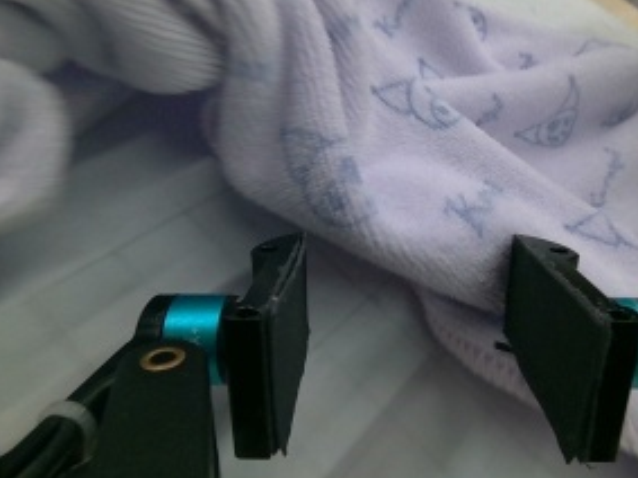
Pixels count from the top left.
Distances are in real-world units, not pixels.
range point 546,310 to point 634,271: 57 mm
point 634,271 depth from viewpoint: 118 mm
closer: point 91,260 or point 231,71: point 231,71
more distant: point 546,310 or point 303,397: point 303,397
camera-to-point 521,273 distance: 91 mm
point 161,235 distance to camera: 121 mm
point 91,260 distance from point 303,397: 56 mm
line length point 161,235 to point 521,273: 83 mm
